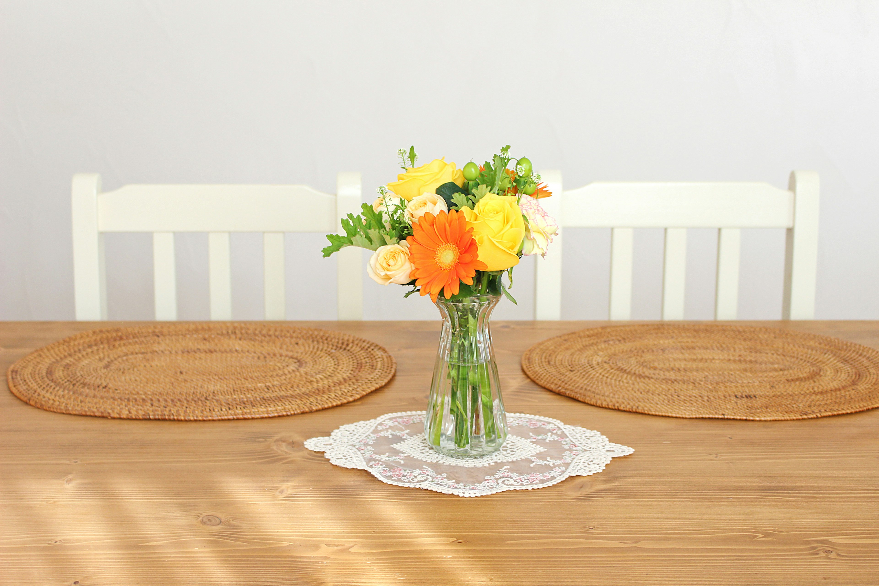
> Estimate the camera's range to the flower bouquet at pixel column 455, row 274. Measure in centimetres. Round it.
Roughly 104 centimetres from the viewpoint.
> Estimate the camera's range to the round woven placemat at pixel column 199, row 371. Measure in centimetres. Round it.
Roughly 139 centimetres from the viewpoint.
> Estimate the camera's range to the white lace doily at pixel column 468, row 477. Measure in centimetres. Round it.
Roughly 109 centimetres from the viewpoint.
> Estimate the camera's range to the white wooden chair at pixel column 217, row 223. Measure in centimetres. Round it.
Roughly 178 centimetres from the viewpoint.
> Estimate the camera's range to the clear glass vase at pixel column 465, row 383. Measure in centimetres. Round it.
Roughly 112 centimetres from the viewpoint.
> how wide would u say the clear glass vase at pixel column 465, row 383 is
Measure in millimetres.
Close to 63 millimetres.
